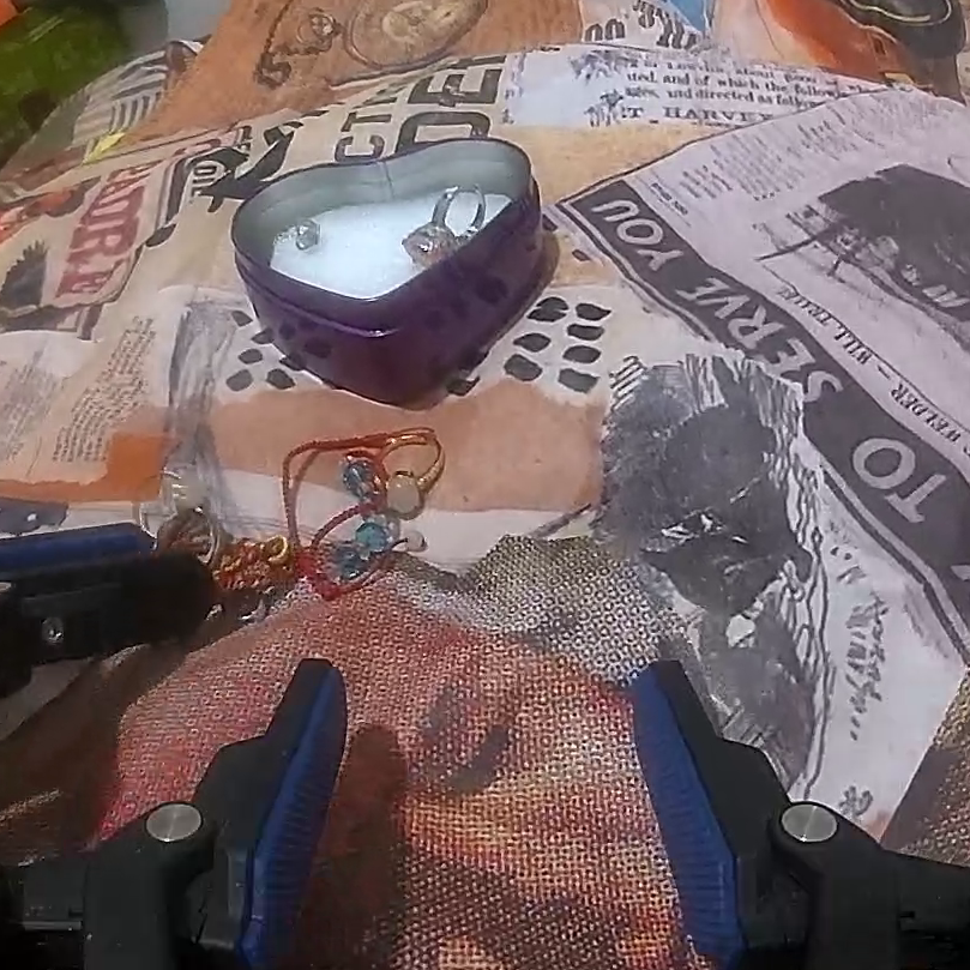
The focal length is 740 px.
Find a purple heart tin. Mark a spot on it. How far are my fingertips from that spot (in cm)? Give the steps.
Where the fingertips would meet: at (486, 705), depth ≈ 12.9 cm
Purple heart tin: at (387, 348), depth ≈ 19.0 cm
Forward = object depth − fingertip depth = 19.0 − 12.9 = 6.1 cm
Right of the fingertips ≈ -2.5 cm
Down from the fingertips ≈ -7.6 cm
Total distance = √(forward² + right² + down²) = √(6.1² + (-2.5)² + (-7.6)²) = 10.1 cm
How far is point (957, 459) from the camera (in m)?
0.15
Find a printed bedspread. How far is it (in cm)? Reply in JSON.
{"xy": [848, 414], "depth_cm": 16.6}
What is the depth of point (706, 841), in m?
0.08
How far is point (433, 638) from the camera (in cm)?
14.9
